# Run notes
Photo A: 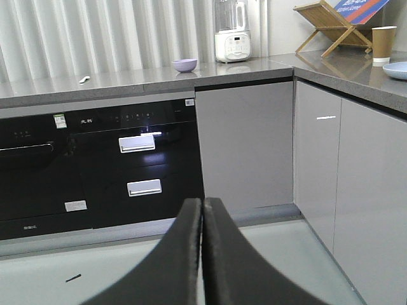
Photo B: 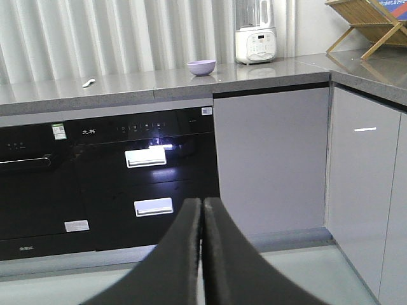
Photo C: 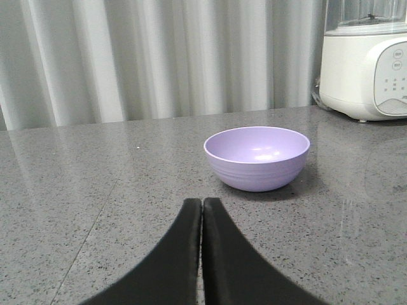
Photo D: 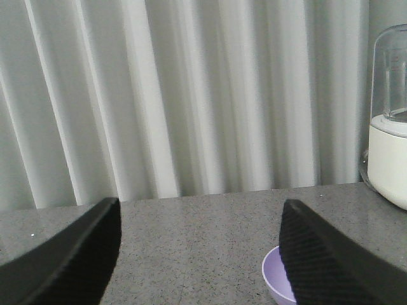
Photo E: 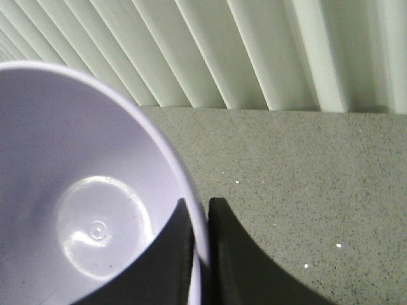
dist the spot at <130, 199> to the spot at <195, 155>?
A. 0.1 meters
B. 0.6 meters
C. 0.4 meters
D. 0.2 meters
B
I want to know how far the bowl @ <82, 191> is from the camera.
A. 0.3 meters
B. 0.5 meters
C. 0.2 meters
C
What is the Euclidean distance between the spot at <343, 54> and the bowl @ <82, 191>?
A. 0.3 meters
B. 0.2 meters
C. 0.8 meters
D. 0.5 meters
D
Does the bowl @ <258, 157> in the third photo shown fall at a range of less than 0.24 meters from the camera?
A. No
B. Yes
A
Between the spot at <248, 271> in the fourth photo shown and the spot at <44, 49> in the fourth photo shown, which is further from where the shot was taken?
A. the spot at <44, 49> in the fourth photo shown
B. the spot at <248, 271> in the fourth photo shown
A
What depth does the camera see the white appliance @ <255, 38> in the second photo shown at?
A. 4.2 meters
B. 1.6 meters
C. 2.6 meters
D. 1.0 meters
B
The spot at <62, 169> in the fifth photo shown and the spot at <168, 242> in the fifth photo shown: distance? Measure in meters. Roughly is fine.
0.1 meters
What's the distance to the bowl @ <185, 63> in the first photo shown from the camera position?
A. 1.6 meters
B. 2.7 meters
A
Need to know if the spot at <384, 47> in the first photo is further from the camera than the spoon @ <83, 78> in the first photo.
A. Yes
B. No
B
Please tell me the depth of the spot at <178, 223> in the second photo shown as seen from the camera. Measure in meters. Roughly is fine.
0.1 meters
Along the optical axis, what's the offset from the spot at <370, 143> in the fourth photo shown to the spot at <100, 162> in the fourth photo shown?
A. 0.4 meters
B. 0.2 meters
B
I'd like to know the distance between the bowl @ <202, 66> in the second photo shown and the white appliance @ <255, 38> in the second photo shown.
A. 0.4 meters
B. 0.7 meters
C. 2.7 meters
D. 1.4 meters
A
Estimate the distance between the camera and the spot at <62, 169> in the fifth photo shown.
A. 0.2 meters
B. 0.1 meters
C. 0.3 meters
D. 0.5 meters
A
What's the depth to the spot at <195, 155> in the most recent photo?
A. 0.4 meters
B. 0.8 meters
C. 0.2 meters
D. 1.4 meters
B
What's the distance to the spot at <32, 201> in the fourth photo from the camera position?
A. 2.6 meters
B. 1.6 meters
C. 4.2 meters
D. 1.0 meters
D
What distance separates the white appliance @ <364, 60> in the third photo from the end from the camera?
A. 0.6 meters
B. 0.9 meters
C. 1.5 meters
A
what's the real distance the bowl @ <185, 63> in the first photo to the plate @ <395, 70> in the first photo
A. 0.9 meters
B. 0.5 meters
A
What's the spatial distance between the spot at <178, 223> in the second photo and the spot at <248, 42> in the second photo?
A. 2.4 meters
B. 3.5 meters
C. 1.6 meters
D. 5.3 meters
C
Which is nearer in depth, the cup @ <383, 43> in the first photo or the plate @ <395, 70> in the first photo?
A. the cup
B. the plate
B
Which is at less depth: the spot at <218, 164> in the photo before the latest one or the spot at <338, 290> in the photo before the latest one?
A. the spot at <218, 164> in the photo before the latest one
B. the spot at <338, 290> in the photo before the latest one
B
